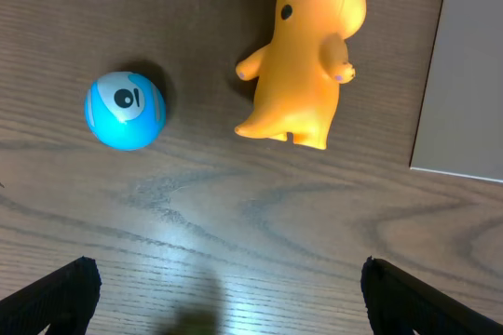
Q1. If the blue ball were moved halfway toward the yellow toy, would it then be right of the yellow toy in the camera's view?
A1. no

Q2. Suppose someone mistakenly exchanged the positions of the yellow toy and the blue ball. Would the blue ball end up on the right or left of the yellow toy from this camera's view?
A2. right

